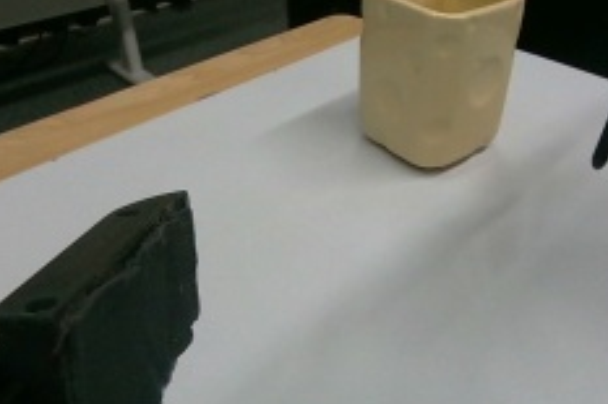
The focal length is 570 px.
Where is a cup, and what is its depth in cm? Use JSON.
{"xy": [408, 115], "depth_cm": 36.8}
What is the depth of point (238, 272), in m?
0.308
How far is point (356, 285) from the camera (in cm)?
30.5
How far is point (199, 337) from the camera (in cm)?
27.2
